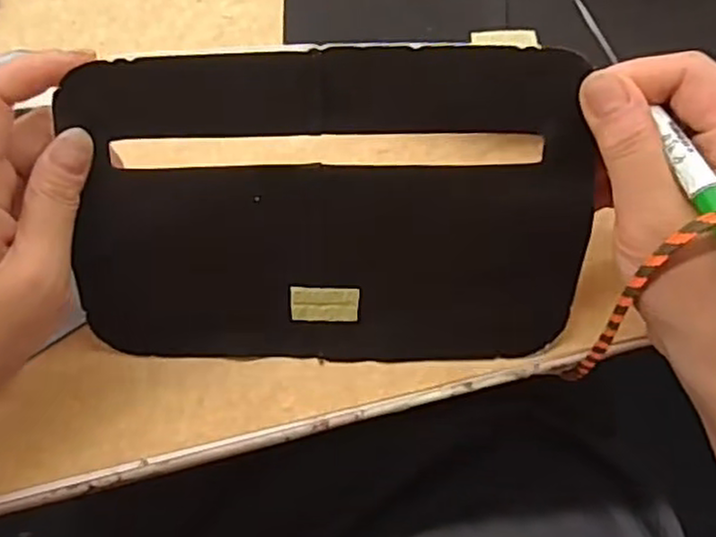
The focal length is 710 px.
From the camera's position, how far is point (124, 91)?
0.24 m

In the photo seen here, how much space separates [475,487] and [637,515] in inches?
5.08

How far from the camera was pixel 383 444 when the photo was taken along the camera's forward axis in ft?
1.52

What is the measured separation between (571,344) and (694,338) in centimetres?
6.1

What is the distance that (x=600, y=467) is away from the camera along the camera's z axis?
1.680 feet

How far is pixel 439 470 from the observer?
1.525 ft

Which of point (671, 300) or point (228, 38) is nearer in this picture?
point (671, 300)

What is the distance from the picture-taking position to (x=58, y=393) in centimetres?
29.8

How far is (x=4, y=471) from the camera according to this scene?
294mm

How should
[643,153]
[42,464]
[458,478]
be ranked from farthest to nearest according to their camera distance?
[458,478] → [42,464] → [643,153]

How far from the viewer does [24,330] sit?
23.6cm

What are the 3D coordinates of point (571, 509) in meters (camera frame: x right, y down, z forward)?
(0.135, 0.153, 0.484)

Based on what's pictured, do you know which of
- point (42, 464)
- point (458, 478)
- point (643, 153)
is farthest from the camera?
point (458, 478)

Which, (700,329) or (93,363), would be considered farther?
(93,363)

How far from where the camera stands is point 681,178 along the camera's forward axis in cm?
23.7

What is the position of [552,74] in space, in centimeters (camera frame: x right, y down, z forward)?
(6.6, -6.7, 24.7)

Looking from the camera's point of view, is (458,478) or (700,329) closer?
(700,329)

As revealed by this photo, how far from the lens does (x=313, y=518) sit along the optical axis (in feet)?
1.48

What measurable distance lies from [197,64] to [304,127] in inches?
1.74

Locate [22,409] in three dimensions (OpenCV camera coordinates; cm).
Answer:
(-14.3, 5.9, 29.6)

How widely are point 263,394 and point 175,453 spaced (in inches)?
1.75

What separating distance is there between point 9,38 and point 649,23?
0.29 m
